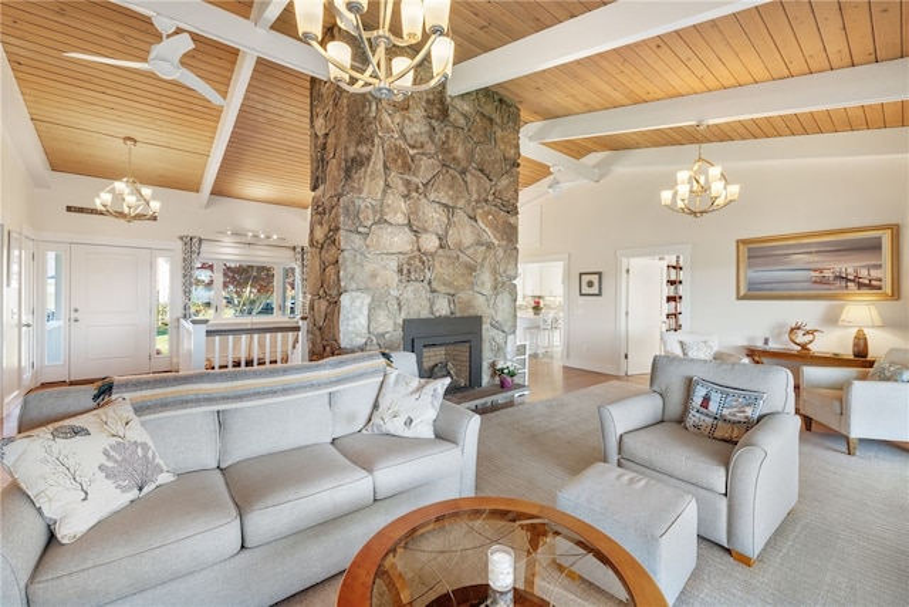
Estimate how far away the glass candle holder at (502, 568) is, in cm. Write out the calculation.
Endpoints: (500, 544), (500, 592)
Physical size ≈ 14.0 cm
Size in the image = 592 - 544 = 48 px
Focal length ≈ 400 px
Depth = focal length × physical size / size in the image = 400 × 14.0 / 48 = 116.7 cm
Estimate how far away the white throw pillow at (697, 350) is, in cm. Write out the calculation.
Endpoints: (682, 350), (714, 350)
Physical size ≈ 37.8 cm
Size in the image = 714 - 682 = 32 px
Depth = focal length × physical size / size in the image = 400 × 37.8 / 32 = 472.5 cm
